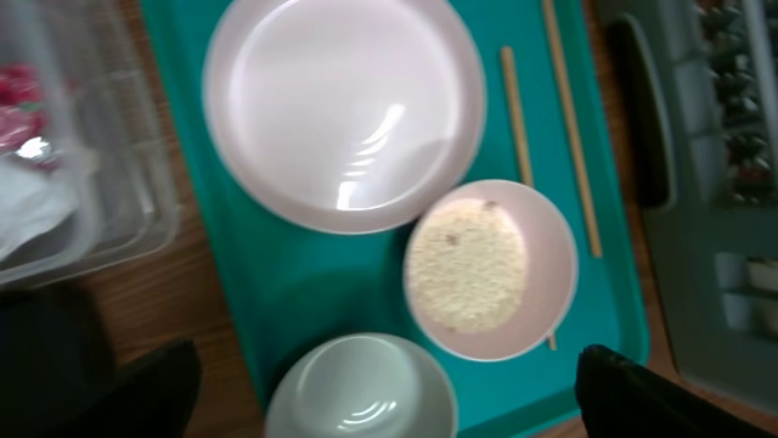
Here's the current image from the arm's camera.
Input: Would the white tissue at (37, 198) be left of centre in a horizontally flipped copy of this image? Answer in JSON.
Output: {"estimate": "no"}
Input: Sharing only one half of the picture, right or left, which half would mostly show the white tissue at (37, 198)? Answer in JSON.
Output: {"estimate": "left"}
